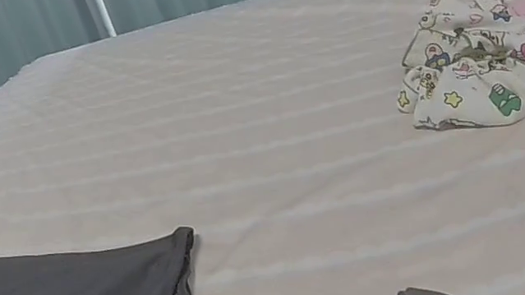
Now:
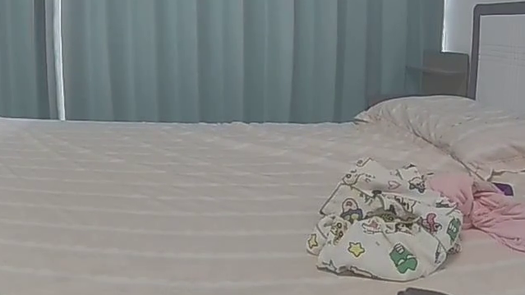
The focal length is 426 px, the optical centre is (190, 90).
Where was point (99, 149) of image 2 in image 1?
[156, 56]
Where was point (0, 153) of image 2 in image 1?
[61, 90]
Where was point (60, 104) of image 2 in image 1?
[106, 22]
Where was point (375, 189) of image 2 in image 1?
[457, 27]
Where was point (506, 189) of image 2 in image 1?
out of view
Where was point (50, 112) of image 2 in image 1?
[99, 33]
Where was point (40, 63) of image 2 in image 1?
out of view
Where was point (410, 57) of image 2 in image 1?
out of view
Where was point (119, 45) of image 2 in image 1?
out of view
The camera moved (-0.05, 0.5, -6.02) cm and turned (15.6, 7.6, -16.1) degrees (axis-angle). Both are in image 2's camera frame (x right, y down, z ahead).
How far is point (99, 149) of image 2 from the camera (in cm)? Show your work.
Match in image 1: (156, 56)
Lens distortion: small
Without the rotation = (156, 56) rotated by (-15.6, -7.6, 16.1) degrees = (92, 156)
Parallax in x = 92 - 99 = -7 px, too small to triangulate
Estimated depth ~ 123.1 cm
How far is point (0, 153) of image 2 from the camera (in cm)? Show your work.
Match in image 1: (61, 90)
Lens distortion: too large to triangulate
Estimated depth ~ 117.8 cm
